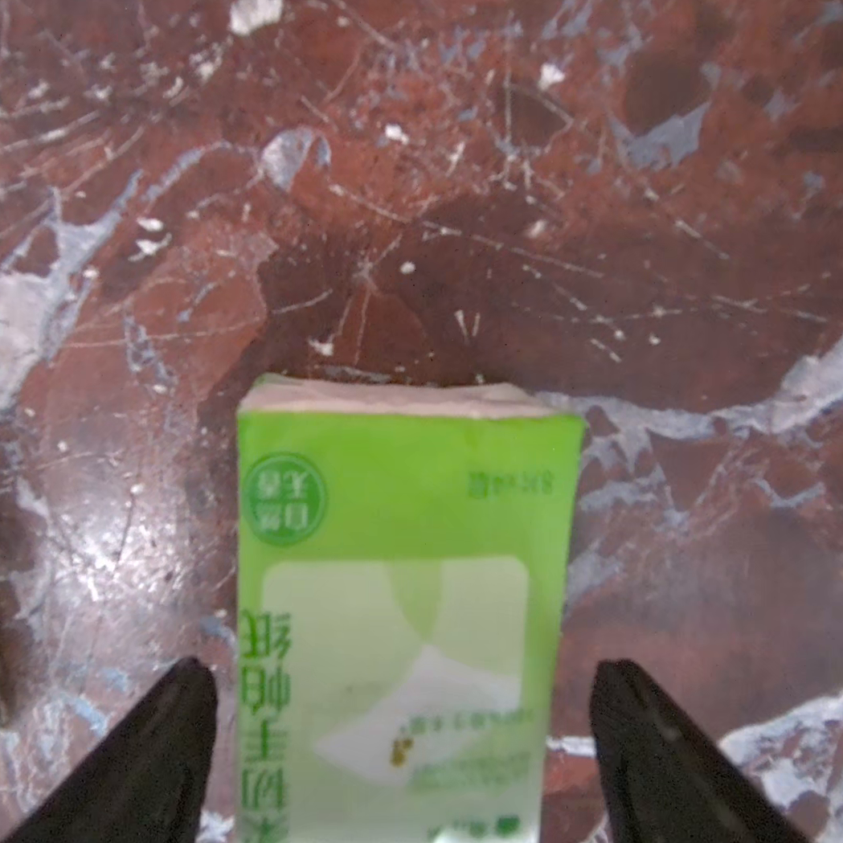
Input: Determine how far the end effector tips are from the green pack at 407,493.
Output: 3.8 centimeters
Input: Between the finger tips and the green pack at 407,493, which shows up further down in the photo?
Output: the finger tips
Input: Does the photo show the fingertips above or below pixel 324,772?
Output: above
